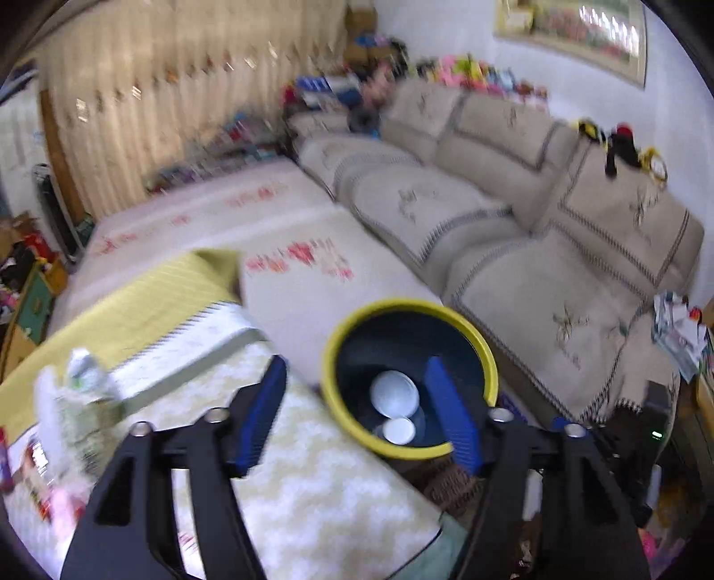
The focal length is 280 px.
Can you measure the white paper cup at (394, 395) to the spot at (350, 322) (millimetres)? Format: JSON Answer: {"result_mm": 180}
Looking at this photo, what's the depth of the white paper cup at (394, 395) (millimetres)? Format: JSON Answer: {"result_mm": 467}
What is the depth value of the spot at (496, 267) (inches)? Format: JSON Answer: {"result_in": 32.1}
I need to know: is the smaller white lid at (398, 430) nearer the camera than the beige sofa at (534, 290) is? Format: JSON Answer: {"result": true}
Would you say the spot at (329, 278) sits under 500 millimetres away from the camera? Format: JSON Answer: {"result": false}
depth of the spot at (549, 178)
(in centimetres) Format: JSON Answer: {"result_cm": 96.5}
